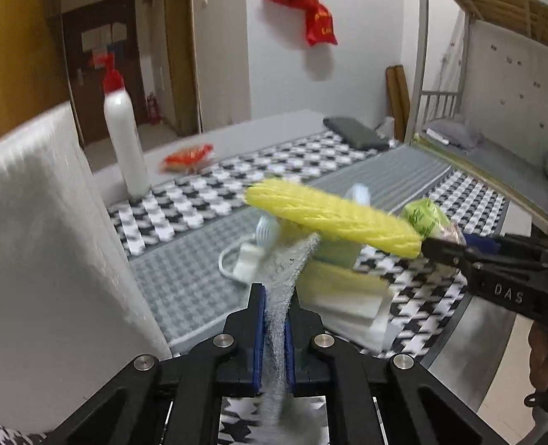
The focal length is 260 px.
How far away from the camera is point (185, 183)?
34.5 cm

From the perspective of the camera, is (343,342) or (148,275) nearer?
(343,342)

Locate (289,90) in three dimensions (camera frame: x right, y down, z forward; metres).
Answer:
(0.094, -0.794, 1.398)

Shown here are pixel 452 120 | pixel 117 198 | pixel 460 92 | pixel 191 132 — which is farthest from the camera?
pixel 191 132

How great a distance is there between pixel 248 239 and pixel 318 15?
150.1 cm

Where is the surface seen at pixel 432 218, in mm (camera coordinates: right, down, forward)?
(135, -3, 191)

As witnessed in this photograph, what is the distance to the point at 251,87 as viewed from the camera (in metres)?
1.260

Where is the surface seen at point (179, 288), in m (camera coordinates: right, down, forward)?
(-0.082, 0.057, 0.208)

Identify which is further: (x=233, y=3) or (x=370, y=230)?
(x=233, y=3)

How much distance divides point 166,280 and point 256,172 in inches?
8.13

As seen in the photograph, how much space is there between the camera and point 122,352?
10.7 centimetres

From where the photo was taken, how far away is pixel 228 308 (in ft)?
0.634

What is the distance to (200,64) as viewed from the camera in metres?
1.616

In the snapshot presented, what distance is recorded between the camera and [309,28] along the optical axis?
3.868ft

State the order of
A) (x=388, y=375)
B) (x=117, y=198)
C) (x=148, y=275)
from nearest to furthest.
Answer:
(x=388, y=375)
(x=148, y=275)
(x=117, y=198)

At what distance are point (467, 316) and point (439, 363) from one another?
0.059 metres

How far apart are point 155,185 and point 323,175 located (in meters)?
0.243

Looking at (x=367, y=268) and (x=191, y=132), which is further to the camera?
(x=191, y=132)

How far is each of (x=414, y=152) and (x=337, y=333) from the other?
40.8 cm

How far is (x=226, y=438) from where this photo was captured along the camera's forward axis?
0.114m

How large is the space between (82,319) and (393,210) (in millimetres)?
312

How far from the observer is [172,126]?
9.352ft

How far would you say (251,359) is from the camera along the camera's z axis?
0.235 feet
